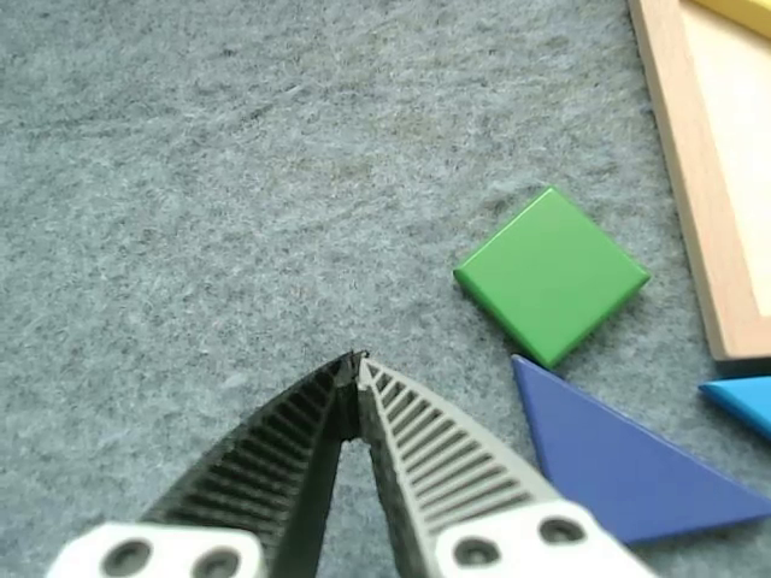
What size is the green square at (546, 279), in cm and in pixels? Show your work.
True size ≈ 3.5 cm
Opposite edges: (500, 325), (599, 227)
Size in pixels = √((599 - 500)² + (325 - 227)²) = 139 px
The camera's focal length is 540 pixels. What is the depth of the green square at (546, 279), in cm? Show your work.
Depth = focal length × true size / size in pixels = 540 × 3.5 / 139 = 13.6 cm
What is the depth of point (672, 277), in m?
0.14
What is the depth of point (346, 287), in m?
0.16
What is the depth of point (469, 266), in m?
0.14
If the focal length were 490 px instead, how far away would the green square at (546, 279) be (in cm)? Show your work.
Depth = focal length × true size / size in pixels = 490 × 3.5 / 139 = 12.3 cm
